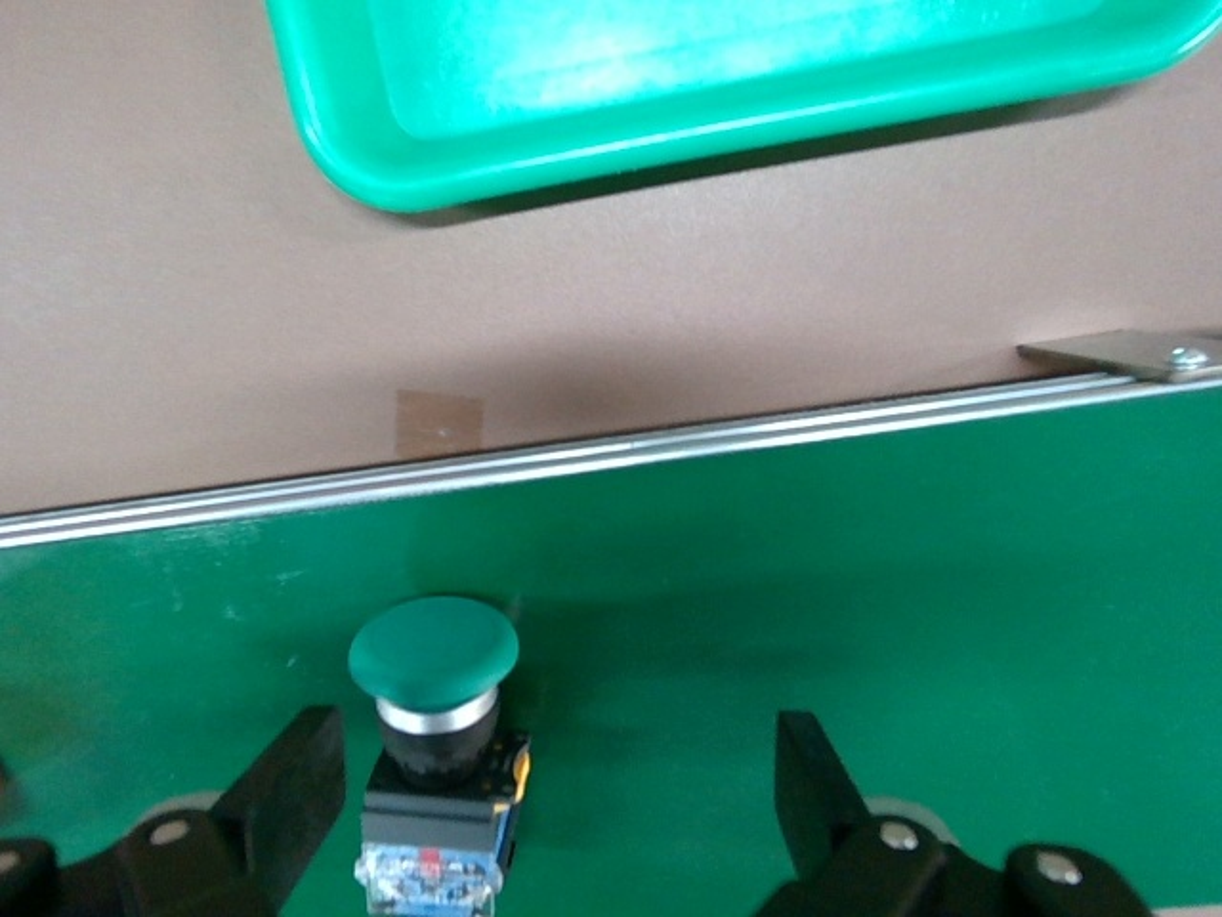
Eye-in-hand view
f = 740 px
Can you see whether the green-capped button or the shallow green plastic tray at (430,104) is farther from the camera?
the shallow green plastic tray
How wide do my fingers need to spread to hold the green-capped button? Roughly is fine.
38 mm
How far off is the shallow green plastic tray at (430,104) from the green-capped button at (440,650)? Roughly is fine.
161 mm
